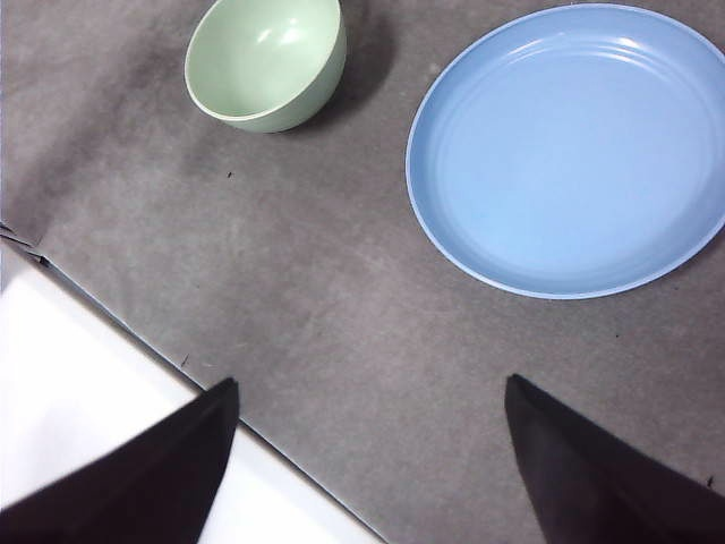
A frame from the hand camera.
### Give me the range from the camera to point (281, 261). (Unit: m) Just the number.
0.394

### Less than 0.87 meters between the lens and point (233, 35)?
yes

